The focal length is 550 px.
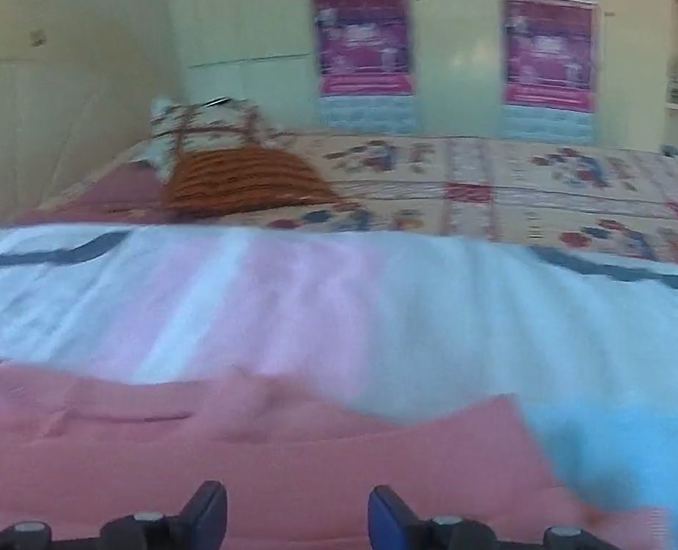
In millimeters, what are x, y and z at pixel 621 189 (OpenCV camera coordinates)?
(737, -248, 1287)

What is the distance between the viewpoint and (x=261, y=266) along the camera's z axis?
35.4 centimetres

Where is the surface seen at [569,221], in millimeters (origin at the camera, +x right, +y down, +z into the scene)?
(499, -130, 1116)

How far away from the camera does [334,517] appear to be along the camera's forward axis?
180 mm

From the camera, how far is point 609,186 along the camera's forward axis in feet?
4.294

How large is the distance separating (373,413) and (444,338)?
0.066 metres

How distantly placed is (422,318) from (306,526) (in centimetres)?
14.2

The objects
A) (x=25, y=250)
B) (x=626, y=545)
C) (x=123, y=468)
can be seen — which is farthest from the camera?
(x=25, y=250)

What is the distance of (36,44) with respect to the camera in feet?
4.162

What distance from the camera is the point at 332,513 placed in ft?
0.596

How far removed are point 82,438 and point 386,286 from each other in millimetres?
188

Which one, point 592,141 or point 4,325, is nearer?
point 4,325

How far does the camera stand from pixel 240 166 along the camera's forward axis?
4.045 ft

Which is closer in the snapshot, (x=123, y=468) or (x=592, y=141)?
(x=123, y=468)

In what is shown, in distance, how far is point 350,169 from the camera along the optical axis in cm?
143.8

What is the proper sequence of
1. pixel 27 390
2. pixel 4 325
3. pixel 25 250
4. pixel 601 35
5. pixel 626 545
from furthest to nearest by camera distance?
1. pixel 601 35
2. pixel 25 250
3. pixel 4 325
4. pixel 27 390
5. pixel 626 545

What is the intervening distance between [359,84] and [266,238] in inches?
75.44

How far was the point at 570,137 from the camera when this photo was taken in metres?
2.089

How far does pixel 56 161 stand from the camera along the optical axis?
1.401 meters

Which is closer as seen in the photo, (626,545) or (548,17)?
(626,545)

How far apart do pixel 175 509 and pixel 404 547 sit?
0.410ft

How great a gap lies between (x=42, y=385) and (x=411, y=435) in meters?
0.190

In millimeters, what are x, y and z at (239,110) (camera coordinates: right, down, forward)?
(-302, -529, 1657)
